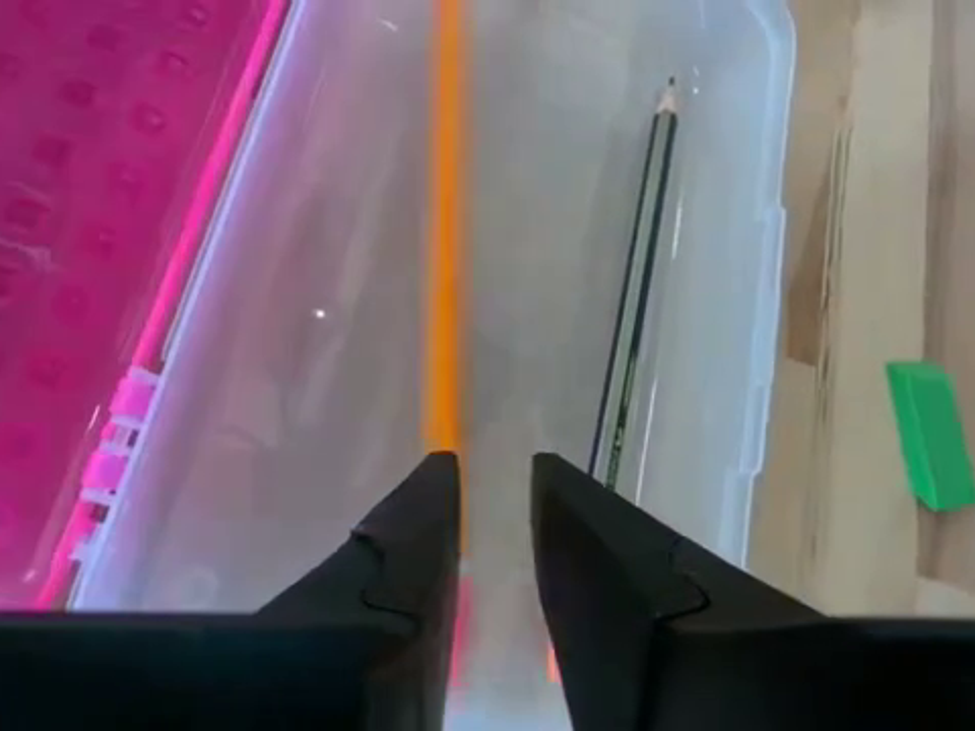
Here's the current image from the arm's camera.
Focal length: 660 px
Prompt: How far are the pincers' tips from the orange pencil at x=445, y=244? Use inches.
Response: 4

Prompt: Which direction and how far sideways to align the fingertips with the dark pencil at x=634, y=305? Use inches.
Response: 2 to the right

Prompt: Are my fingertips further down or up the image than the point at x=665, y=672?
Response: up

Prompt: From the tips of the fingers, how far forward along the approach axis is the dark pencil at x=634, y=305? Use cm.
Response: 9

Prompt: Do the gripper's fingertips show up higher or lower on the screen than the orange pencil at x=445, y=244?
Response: lower

